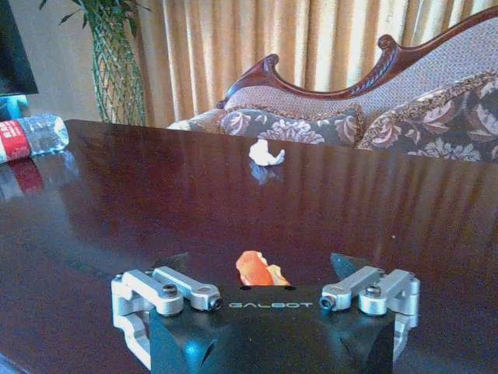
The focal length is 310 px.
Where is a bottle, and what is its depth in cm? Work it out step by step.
Position in the image: (26, 136)
Opposite edges: (27, 118), (35, 154)
Span in pixels = √((35 − 27)² + (154 − 118)²) = 37 px
True span ≈ 5.9 cm
Depth = focal length × true span / span in pixels = 310 × 5.9 / 37 = 49.4 cm
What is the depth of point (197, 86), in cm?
243.8
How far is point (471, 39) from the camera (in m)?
1.248
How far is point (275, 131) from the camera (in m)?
1.481
